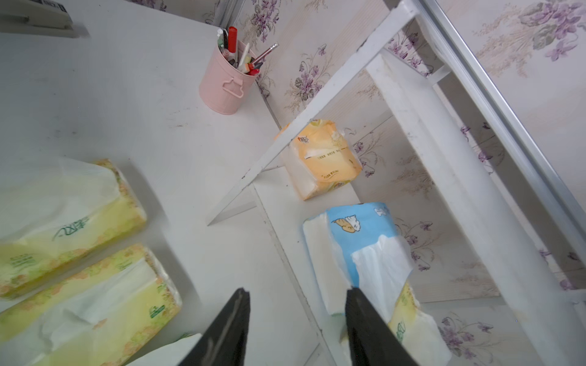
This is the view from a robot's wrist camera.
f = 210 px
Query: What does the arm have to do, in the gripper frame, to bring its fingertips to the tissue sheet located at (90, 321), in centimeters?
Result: Left: 19.8 centimeters, down: 11.2 centimeters, forward: 5.7 centimeters
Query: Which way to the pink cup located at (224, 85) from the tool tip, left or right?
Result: Left
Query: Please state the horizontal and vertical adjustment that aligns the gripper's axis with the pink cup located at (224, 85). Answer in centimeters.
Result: Left: 14.9 centimeters, up: 6.4 centimeters
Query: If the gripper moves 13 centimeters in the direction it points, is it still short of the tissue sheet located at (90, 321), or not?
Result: No
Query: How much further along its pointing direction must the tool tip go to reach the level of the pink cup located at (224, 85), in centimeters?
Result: About 39.7 centimeters
